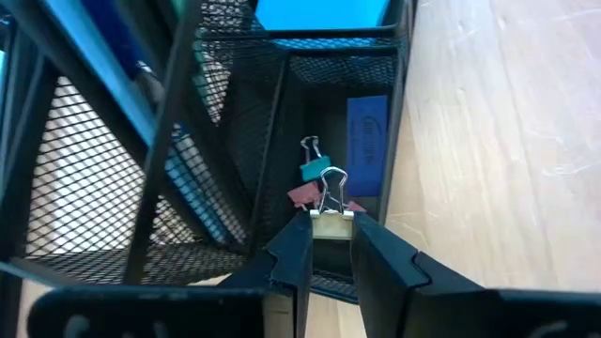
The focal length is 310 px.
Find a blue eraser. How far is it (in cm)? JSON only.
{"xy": [367, 144], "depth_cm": 15.9}
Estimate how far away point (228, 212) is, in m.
0.138
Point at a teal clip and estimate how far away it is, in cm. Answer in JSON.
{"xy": [315, 166], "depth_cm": 16.7}
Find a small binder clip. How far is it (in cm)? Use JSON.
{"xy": [331, 222], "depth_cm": 10.3}
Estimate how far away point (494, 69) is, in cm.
14.8
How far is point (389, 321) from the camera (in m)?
0.066
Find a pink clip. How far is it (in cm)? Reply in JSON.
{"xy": [301, 194], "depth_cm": 16.6}
